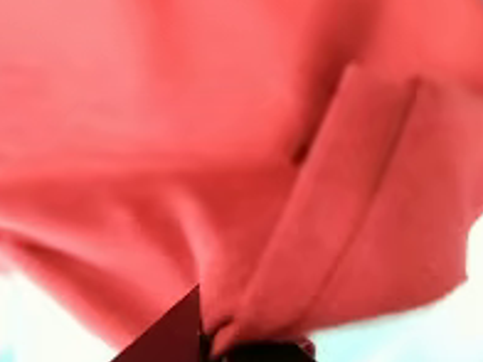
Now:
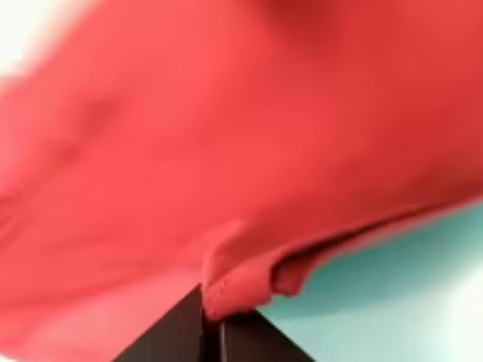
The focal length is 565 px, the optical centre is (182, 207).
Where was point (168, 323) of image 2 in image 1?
on the gripper
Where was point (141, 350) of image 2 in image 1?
on the gripper
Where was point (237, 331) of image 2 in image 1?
on the gripper
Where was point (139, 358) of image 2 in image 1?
on the gripper
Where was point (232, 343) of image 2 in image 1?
on the gripper
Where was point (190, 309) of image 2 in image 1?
on the gripper
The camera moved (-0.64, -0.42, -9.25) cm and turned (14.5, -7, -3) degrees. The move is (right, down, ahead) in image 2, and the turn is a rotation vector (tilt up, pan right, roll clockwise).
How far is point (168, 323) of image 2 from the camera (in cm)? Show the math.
Same point in image 1: it moves with the camera, so can't triangulate
Estimated depth ≈ 16.0 cm
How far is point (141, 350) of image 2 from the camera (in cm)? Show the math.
Same point in image 1: it moves with the camera, so can't triangulate
Estimated depth ≈ 14.3 cm
